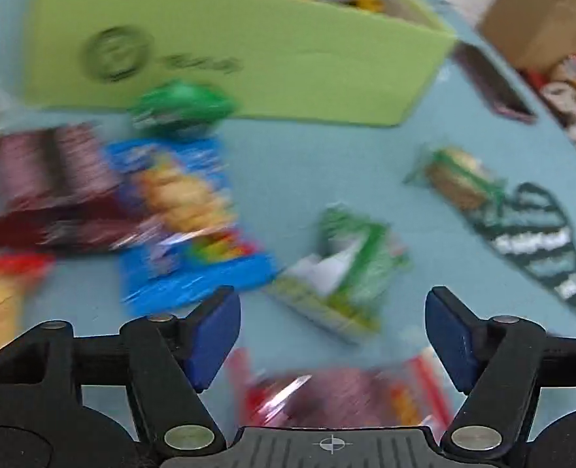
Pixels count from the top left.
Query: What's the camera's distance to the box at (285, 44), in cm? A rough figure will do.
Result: 28 centimetres
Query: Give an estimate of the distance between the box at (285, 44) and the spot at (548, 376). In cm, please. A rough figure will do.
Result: 24 centimetres
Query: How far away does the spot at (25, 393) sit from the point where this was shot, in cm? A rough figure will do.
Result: 7 centimetres
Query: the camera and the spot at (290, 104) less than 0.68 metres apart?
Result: Yes
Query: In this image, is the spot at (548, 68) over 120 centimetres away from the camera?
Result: No
